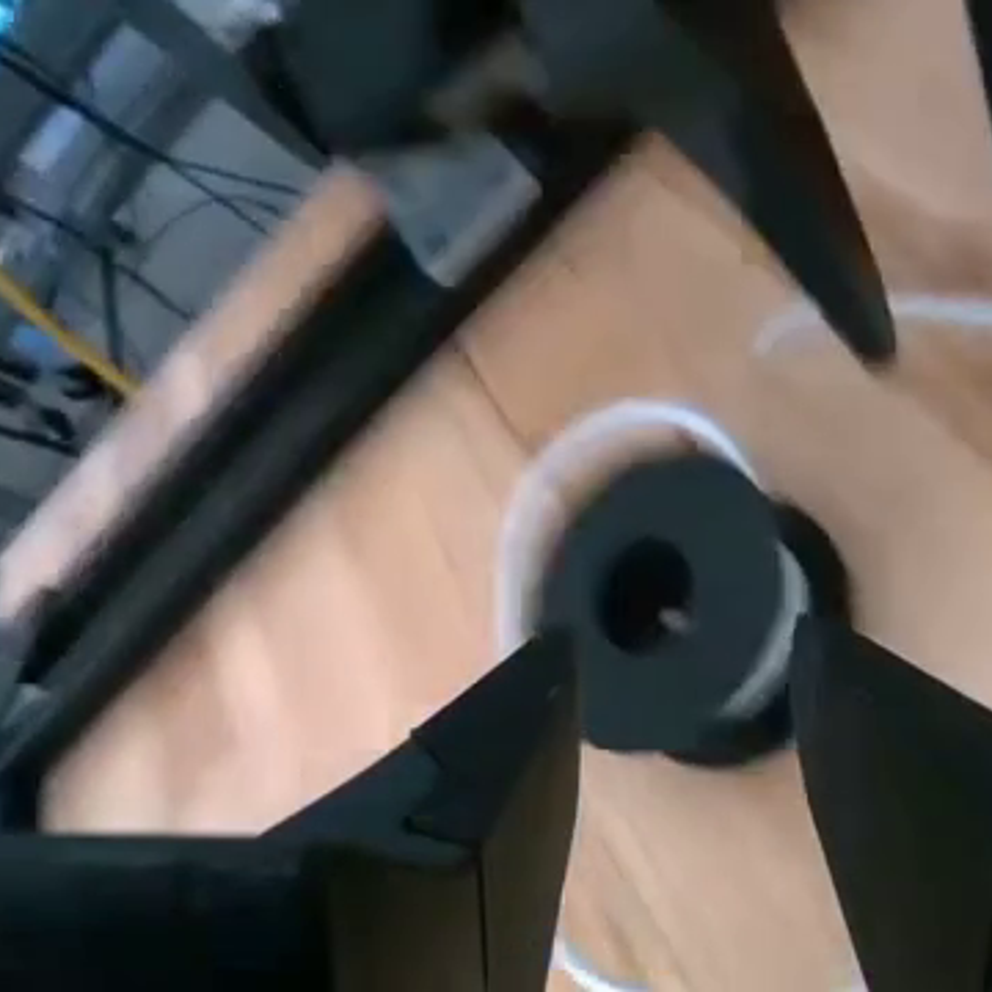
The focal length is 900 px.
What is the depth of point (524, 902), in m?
0.07
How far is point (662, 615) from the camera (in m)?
0.21
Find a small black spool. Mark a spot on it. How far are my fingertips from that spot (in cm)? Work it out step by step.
Where the fingertips would meet: pixel (699, 661), depth ≈ 11.0 cm
Small black spool: pixel (659, 580), depth ≈ 20.3 cm
Ahead = object depth - fingertip depth = 20.3 - 11.0 = 9.3 cm
Right of the fingertips ≈ 0.0 cm
Down from the fingertips ≈ -0.2 cm
Total distance = sqrt(ahead^2 + right^2 + down^2) = sqrt(9.3^2 + 0.0^2 + (-0.2)^2) = 9.3 cm
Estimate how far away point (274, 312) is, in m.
0.42
